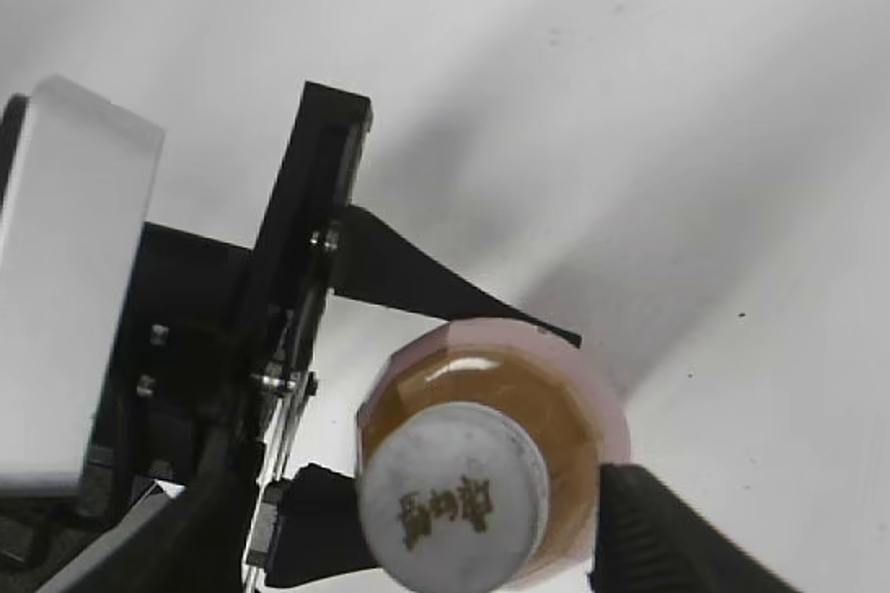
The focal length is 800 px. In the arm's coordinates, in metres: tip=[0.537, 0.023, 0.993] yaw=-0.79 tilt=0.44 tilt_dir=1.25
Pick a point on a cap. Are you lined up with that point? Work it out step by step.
Cap: pixel (453, 502)
Where the gripper would land: (430, 515)
Error right in the image ≈ 0.004 m
Error up in the image ≈ 0.002 m
Image right, in the arm's axes = (cos(yaw), sin(yaw)) = (cos(-0.79), sin(-0.79)) = (0.704, -0.710)
Image up, in the arm's axes = (-sin(yaw), cos(yaw)) = (0.710, 0.704)
Move = error right · image right + error up · image up = 0.004 · (0.704, -0.710) + 0.002 · (0.710, 0.704) = (0.004, -0.001) m
Target = tip + move = (0.537, 0.023) + (0.004, -0.001) = (0.541, 0.022) m
Distance to move = √(0.004² + (-0.001)²) = 0.004 m
Lined up (within 0.02 m)? 0.004 < 0.02, so yes
